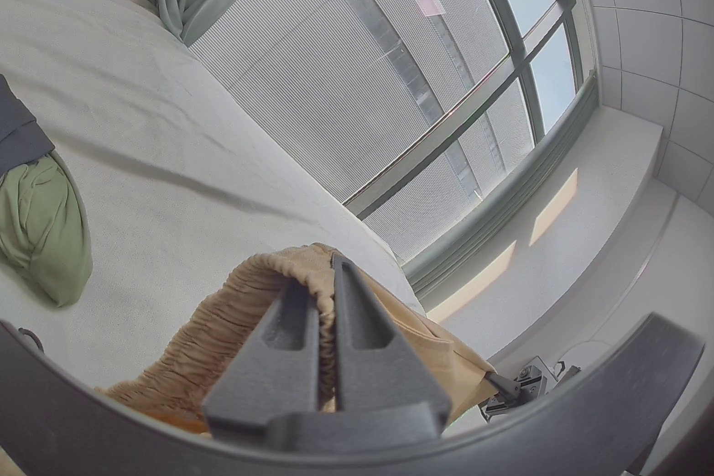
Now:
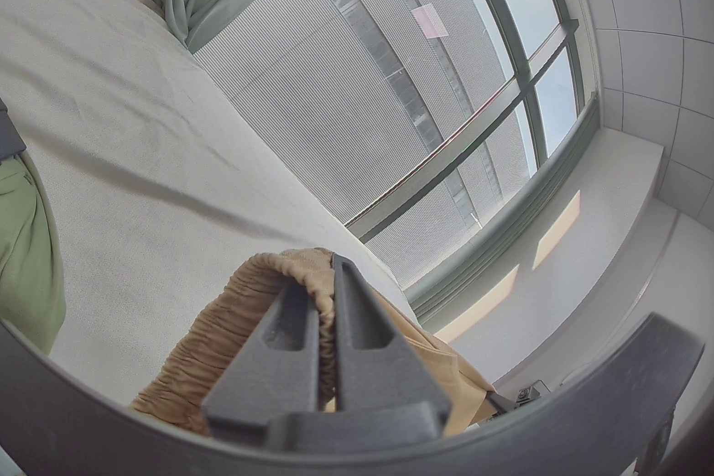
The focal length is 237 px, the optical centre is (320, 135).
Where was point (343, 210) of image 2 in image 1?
[342, 188]
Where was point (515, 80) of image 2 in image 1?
[510, 57]
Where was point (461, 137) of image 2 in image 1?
[460, 111]
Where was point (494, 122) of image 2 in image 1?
[490, 96]
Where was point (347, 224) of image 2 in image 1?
[346, 201]
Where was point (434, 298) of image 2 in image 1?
[433, 272]
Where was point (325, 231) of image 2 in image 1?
[321, 209]
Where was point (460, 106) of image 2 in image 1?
[462, 82]
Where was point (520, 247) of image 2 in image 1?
[518, 222]
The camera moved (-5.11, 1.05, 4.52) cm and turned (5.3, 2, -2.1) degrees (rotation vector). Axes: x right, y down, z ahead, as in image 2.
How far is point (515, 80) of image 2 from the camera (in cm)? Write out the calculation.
Match in image 1: (510, 57)
Lens distortion: too large to triangulate
Depth: about 137.8 cm
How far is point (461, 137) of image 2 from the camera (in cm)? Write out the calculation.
Match in image 1: (460, 111)
Lens distortion: too large to triangulate
Depth: about 136.7 cm
